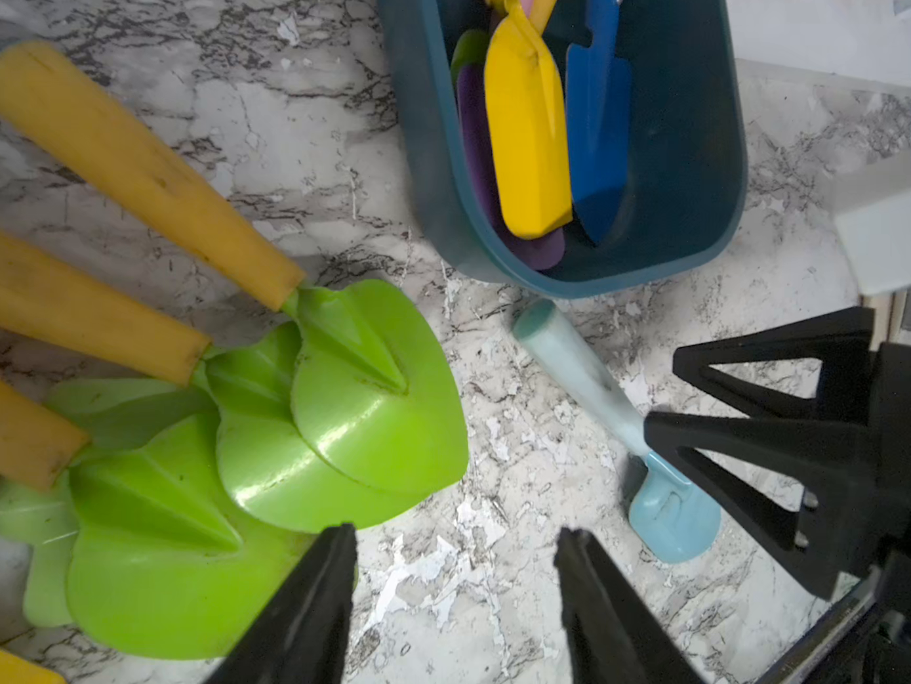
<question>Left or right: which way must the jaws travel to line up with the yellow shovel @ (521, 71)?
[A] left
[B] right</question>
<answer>B</answer>
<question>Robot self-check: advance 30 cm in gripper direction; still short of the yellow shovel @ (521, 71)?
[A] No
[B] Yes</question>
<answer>A</answer>
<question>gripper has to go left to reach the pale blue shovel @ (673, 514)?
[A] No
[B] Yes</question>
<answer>A</answer>
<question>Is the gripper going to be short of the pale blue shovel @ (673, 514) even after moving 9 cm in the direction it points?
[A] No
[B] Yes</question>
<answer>B</answer>
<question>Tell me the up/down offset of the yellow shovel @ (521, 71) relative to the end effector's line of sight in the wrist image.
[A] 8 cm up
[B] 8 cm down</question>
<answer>A</answer>
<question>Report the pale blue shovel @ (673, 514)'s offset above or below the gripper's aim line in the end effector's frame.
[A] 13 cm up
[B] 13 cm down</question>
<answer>B</answer>
